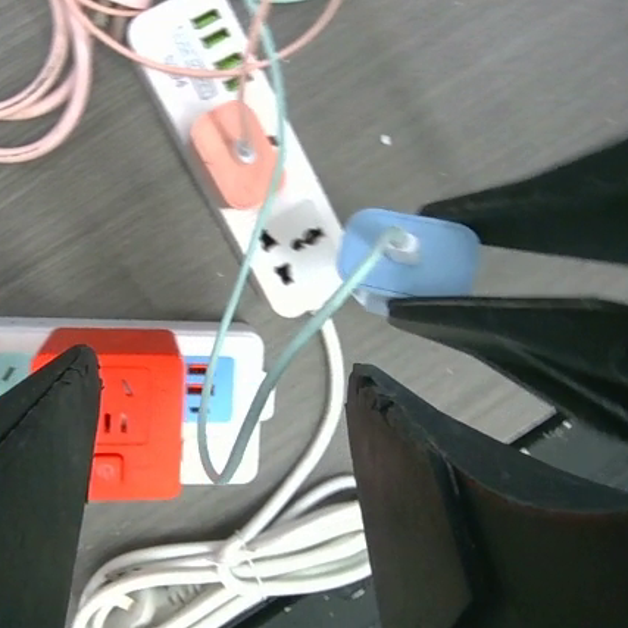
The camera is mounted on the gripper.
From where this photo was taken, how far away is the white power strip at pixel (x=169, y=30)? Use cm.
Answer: Looks like 28.9 cm.
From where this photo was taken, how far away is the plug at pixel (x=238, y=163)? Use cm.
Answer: Looks like 25.8 cm.
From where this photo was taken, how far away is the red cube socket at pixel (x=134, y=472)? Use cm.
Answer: Looks like 25.1 cm.
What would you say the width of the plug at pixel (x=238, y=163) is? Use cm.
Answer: I'd estimate 3.0 cm.
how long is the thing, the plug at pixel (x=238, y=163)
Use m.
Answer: Somewhere around 0.043 m.
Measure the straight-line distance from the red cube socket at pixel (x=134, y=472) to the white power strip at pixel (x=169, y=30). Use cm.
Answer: Around 19.5 cm, point to point.
